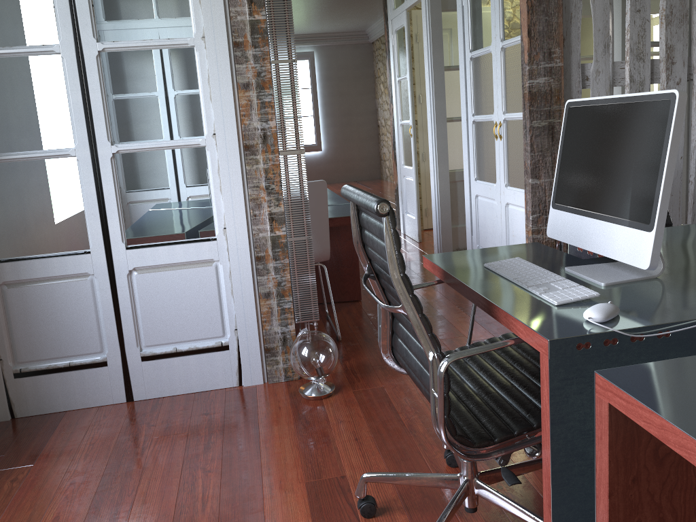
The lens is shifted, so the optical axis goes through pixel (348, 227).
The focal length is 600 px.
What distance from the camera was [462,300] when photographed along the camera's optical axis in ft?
13.0

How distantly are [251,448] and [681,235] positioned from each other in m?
1.74

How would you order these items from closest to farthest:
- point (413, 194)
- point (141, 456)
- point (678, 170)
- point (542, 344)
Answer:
point (542, 344) → point (141, 456) → point (678, 170) → point (413, 194)

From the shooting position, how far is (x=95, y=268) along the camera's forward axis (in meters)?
2.68

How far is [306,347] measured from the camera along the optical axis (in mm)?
2616

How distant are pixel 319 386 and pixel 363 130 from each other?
10211 mm

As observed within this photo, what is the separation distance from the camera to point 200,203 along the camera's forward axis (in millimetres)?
2731

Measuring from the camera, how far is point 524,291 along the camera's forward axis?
156 cm

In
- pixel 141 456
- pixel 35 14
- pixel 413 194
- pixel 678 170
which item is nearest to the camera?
pixel 141 456

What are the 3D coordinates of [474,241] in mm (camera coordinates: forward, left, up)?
(4402, -927, -104)

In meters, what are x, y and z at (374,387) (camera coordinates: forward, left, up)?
(2.76, -0.12, -0.73)

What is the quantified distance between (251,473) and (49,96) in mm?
1751

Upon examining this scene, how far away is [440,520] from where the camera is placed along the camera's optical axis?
158 centimetres

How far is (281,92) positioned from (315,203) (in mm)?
703

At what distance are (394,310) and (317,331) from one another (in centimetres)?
131

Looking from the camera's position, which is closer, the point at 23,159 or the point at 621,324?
the point at 621,324

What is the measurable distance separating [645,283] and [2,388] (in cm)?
263

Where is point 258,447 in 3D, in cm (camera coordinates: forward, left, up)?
(231, 34, -85)

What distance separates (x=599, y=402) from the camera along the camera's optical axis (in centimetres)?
106

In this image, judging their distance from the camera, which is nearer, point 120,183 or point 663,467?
point 663,467

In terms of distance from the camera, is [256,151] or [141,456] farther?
[256,151]

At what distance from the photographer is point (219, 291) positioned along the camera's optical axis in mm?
2810

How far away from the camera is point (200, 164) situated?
106 inches
